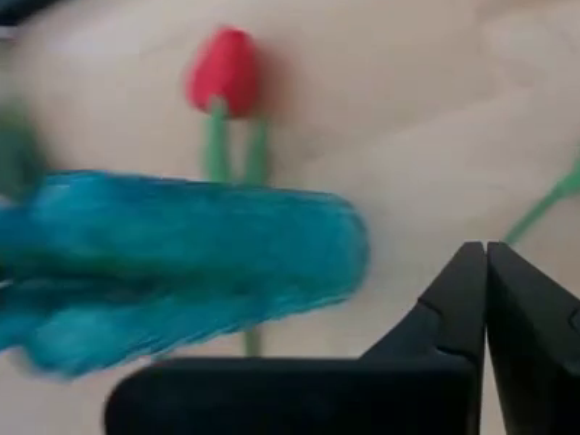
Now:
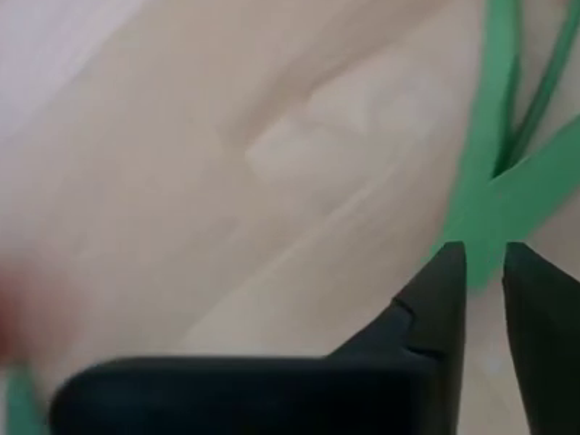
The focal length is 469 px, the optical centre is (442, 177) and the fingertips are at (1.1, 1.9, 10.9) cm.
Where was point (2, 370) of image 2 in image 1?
[254, 119]
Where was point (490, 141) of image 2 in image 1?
out of view
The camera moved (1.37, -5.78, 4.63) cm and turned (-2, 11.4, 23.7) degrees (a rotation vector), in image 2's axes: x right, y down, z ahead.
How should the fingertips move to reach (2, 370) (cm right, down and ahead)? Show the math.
Same point in image 1: (254, 119)
Lens distortion: small
With the camera's turn undone = (254, 119) rotated by (2, -11.4, -23.7) degrees = (124, 206)
Disparity in y = 206 - 370 = -164 px
Pixels from centre = 206 - 177 = 29 px
Depth = (focal length * move down - pixels from centre * move ahead) / disparity = (469 * (-5.78) - 29 * 4.63) / (-164) = (-2710.82 - 134.27) / (-164) = -2845.09 / (-164) = 17.3 cm
Right of the camera ~ -16.4 cm
Down from the camera ~ 7.2 cm
From the fingertips = (right, down, depth) - fingertips = (-16.4, 7.2, 17.3) - (1.1, 1.9, 10.9) = (-17.5, 5.3, 6.4) cm
Would the fingertips close on that exact spot? no
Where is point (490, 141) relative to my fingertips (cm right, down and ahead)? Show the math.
Same point in image 1: out of view, so can't triangulate
Depth by eye ~ 13.3 cm
Right of the camera = (x - centre x) * depth / focal length = (490 - 442) * 13.3 / 469 = 1.4 cm
Down from the camera = (y - centre y) * depth / focal length = (141 - 177) * 13.3 / 469 = -1.0 cm
From the fingertips = (right, down, depth) - fingertips = (1.4, -1.0, 13.3) - (1.1, 1.9, 10.9) = (0.3, -2.9, 2.4) cm
Would the fingertips close on that exact spot? no
